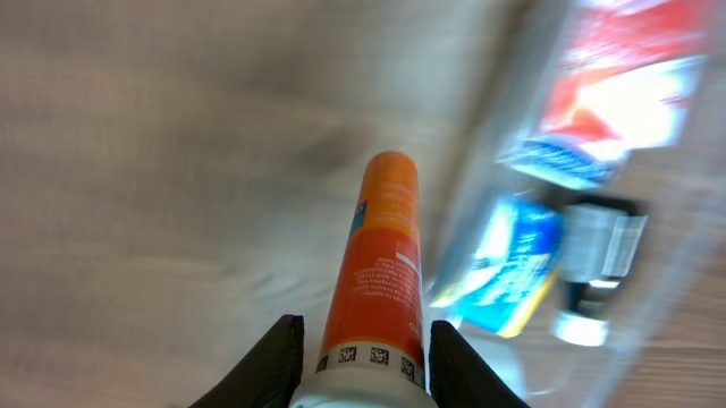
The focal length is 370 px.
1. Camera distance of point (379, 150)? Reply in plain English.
The distance between the lens and point (379, 150) is 30.7 centimeters.
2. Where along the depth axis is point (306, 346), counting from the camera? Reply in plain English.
In camera coordinates, point (306, 346) has a depth of 37.8 centimeters.
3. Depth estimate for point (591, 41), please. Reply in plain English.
From where the picture was taken, point (591, 41) is about 21.5 centimeters away.
